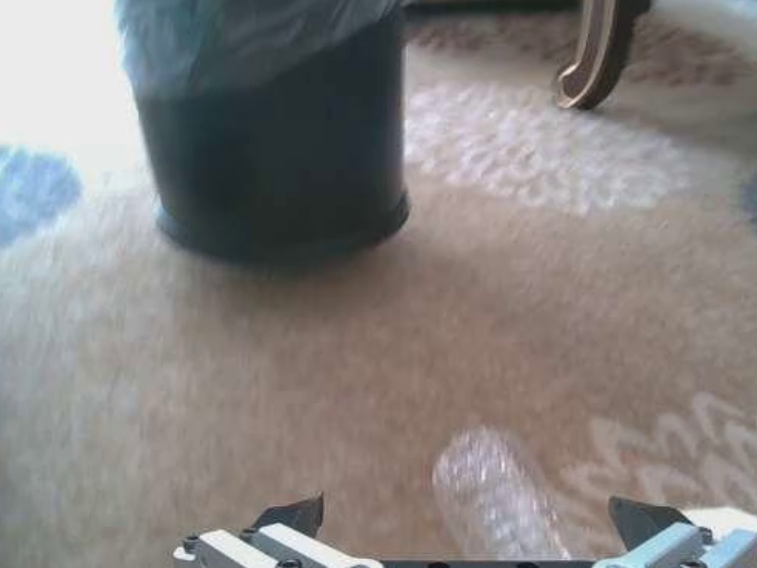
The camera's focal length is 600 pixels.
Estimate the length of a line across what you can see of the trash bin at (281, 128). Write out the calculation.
True size ≈ 19.7 cm
Edge pixels: (144, 132), (402, 125)
Size in pixels = √((402 − 144)² + (132 − 125)²) = 258 px
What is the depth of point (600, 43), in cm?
86.6
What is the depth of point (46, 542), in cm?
32.7
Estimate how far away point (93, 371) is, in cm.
42.5
